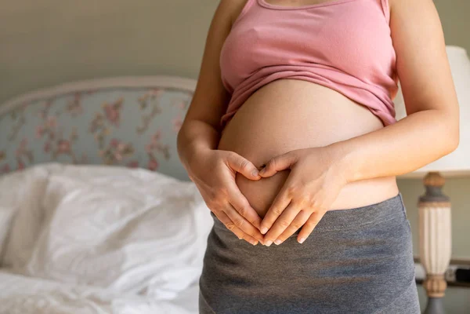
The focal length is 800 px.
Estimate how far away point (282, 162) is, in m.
1.459
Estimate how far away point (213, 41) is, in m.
1.832
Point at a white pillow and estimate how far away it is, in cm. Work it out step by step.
Position in the image: (121, 230)
Endpoints: (23, 217), (205, 236)
Apparent span = sqrt((205 - 23)^2 + (236 - 217)^2) = 183 px
True span: about 58.0 cm
Distance from the camera = focal length * true span / apparent span = 800 * 58.0 / 183 = 253.6 cm
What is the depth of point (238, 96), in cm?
170.0
